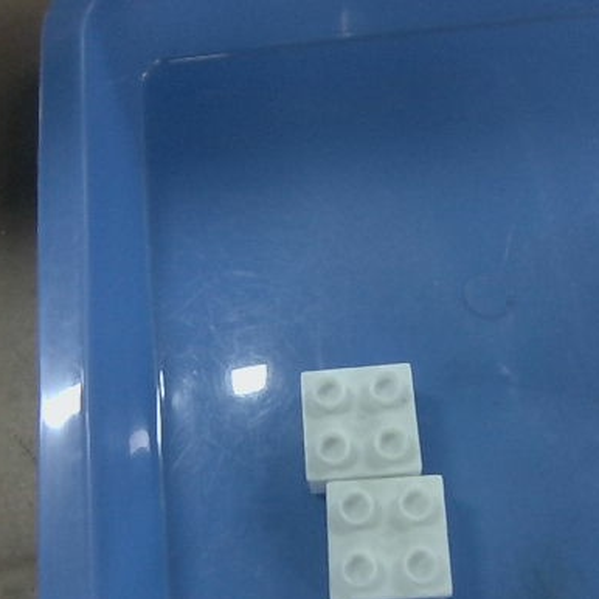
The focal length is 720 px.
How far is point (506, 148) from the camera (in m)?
0.255
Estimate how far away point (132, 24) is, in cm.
25.1
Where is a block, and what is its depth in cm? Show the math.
Pixel: (387, 523)
Opposite edges: (328, 543), (446, 536)
Apparent size = √((446 - 328)² + (543 - 536)²) = 118 px
True size ≈ 3.1 cm
Distance from the camera = focal length · true size / apparent size = 720 · 3.1 / 118 = 18.9 cm
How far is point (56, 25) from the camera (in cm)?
23.4
